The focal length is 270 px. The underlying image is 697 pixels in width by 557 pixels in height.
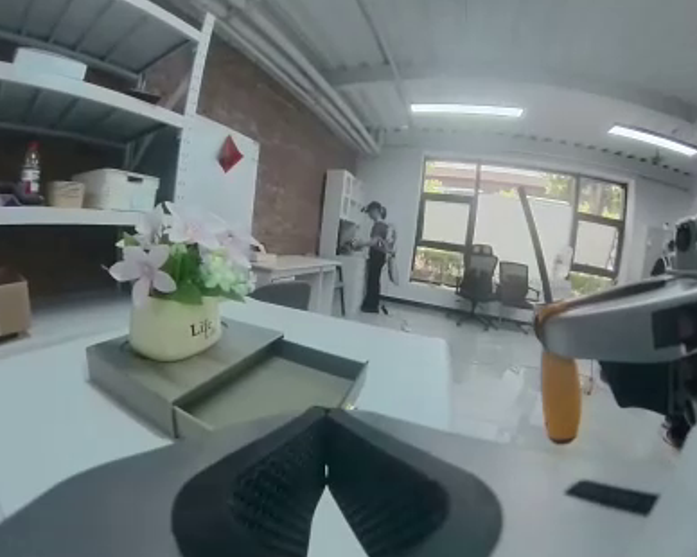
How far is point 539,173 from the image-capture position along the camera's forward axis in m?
3.91

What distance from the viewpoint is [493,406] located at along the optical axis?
176.1 cm

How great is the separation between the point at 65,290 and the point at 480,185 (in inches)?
202.34

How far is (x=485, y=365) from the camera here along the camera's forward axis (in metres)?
2.46

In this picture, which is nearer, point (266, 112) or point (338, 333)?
point (338, 333)

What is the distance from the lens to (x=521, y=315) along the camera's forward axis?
3.87 m

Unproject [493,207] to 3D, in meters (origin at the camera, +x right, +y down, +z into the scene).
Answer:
(2.400, -1.161, 4.210)

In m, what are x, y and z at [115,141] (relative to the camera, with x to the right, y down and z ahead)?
(-1.212, -0.743, 1.042)

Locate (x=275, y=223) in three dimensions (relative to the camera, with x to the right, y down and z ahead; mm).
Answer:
(-749, -574, 2714)

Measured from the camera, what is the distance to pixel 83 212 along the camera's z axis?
624 mm

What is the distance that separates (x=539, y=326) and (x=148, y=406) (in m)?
0.35

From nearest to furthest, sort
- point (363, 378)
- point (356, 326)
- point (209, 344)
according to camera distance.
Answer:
point (209, 344), point (363, 378), point (356, 326)

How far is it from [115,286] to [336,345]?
1.44 metres

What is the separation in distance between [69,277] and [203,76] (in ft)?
5.39

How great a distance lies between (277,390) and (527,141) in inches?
201.13

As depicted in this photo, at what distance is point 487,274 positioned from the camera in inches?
151.39

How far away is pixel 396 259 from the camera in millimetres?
4603

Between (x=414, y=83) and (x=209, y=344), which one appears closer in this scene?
(x=209, y=344)

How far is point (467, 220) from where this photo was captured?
14.282 ft

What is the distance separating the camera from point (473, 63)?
2.20 m

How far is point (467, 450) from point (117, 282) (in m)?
1.76

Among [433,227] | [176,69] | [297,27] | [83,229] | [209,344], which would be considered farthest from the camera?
[433,227]
